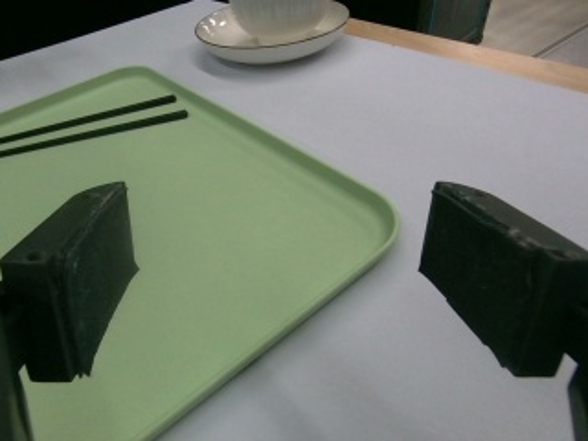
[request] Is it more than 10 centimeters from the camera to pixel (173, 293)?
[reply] Yep.
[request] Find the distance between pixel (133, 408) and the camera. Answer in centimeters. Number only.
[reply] 17.4
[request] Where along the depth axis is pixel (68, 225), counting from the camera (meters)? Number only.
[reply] 0.077
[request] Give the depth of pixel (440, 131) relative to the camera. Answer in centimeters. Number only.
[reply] 32.6
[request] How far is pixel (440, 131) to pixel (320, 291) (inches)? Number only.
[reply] 7.2
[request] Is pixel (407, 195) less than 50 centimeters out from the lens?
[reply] Yep.
